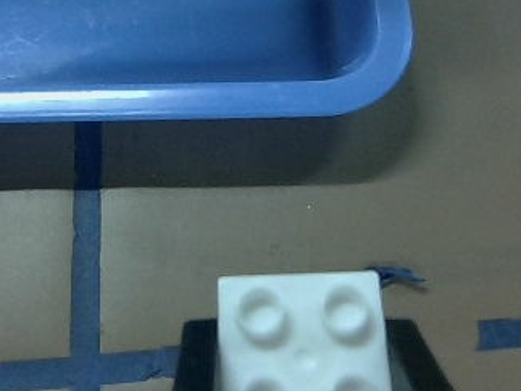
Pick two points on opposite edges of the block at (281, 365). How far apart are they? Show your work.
Actual size ≈ 3.1 cm
Endpoints: (219, 368), (388, 361)
Size in the image = √((388 − 219)² + (368 − 361)²) = 169 px
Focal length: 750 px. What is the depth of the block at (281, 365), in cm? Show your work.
Distance from the camera = focal length × actual size / size in the image = 750 × 3.1 / 169 = 13.8 cm
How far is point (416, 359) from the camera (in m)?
0.132
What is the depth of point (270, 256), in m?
0.272
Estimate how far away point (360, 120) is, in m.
0.298
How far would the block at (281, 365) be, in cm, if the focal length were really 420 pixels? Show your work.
Distance from the camera = focal length × actual size / size in the image = 420 × 3.1 / 169 = 7.7 cm
